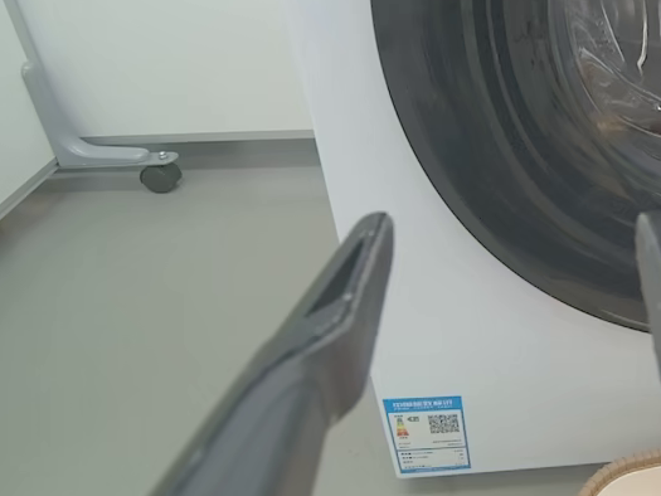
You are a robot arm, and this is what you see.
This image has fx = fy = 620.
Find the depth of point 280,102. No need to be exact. 102 cm
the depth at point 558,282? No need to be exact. 38 cm
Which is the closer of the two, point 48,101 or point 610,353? Point 610,353
